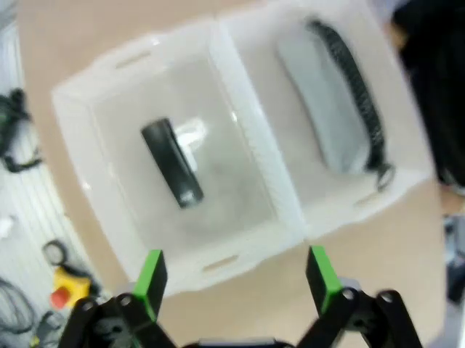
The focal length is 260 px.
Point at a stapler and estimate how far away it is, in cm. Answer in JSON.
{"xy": [172, 164], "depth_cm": 30.2}
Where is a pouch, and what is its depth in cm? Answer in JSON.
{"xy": [328, 101], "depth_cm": 30.2}
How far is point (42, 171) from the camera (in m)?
0.456
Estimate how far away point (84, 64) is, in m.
0.321
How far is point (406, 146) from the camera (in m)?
0.325
